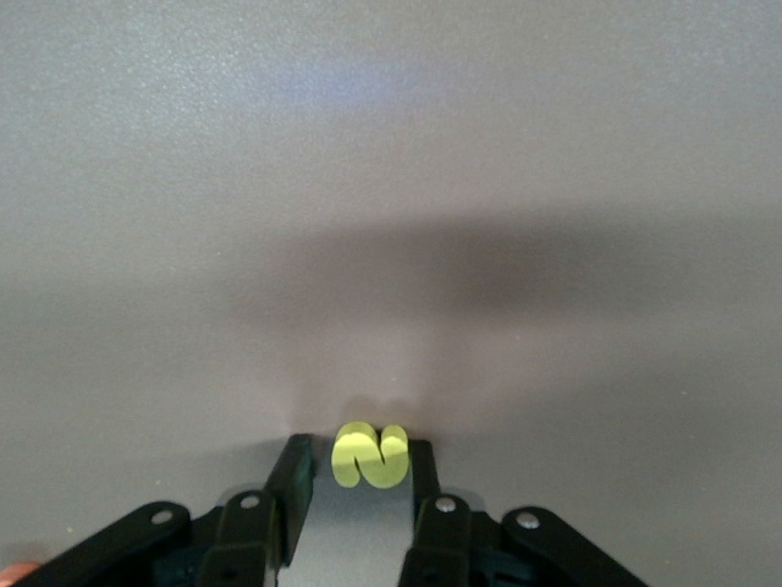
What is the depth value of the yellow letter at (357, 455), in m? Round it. Roughly 0.15 m from the viewpoint.
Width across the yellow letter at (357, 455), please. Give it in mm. About 24 mm across.
